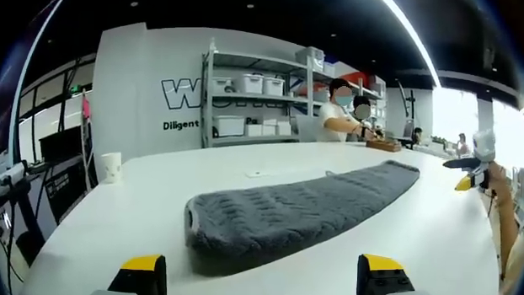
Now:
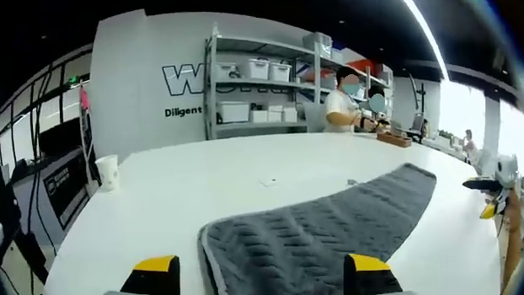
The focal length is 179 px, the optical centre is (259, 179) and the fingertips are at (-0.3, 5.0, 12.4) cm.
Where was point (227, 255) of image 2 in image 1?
[207, 214]
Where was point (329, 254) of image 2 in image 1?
[295, 215]
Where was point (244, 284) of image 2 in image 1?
[217, 228]
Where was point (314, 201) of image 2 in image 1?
[289, 184]
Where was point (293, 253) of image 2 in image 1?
[263, 213]
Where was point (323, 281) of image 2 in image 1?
[285, 228]
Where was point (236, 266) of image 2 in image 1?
[213, 219]
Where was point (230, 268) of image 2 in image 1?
[207, 218]
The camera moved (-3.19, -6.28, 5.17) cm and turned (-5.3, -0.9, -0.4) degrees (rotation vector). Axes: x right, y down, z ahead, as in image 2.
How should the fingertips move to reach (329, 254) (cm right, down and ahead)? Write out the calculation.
Match in image 1: (295, 215)
Lens distortion: too large to triangulate
Estimated depth: about 18.8 cm
Right of the camera: about 8.3 cm
Down from the camera: about 8.9 cm
Offset = (right, down, depth) - fingertips = (8.3, 8.9, 18.8) - (-0.3, 5.0, 12.4) = (8.6, 3.9, 6.4) cm
Between the fingers? no
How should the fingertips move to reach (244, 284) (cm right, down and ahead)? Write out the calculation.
Match in image 1: (217, 228)
Lens distortion: too large to triangulate
Estimated depth: about 14.8 cm
Right of the camera: about -1.4 cm
Down from the camera: about 10.0 cm
Offset = (right, down, depth) - fingertips = (-1.4, 10.0, 14.8) - (-0.3, 5.0, 12.4) = (-1.1, 5.0, 2.4) cm
Between the fingers? no
